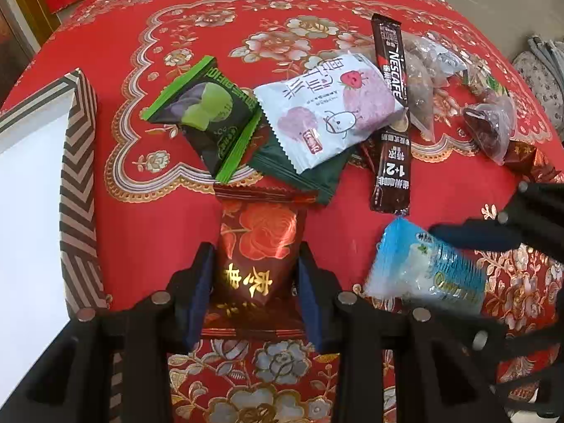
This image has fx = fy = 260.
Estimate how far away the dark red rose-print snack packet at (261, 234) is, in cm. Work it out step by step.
Actual size ≈ 4.9 cm
Edge pixels: (257, 304), (265, 188)
Size in the image = sqrt((265 - 257)^2 + (304 - 188)^2) = 116 px
Distance = focal length * actual size / size in the image = 260 * 4.9 / 116 = 11.0 cm
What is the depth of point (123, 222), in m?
0.137
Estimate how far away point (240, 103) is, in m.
0.139
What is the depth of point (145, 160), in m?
0.156
